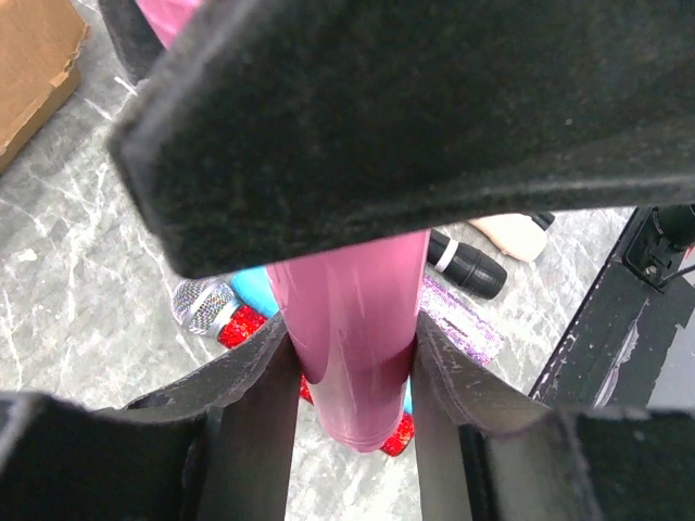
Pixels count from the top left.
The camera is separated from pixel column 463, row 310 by 17.8 inches.
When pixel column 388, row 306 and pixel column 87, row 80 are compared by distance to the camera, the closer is pixel column 388, row 306.
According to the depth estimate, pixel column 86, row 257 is 16.9 inches from the camera.
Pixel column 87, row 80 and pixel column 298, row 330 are 19.9 inches apart.
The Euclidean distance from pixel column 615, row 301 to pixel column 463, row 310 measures 9.0 inches.
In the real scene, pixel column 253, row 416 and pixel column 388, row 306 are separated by 1.3 inches, point to point.
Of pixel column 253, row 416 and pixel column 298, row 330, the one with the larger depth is pixel column 298, row 330.
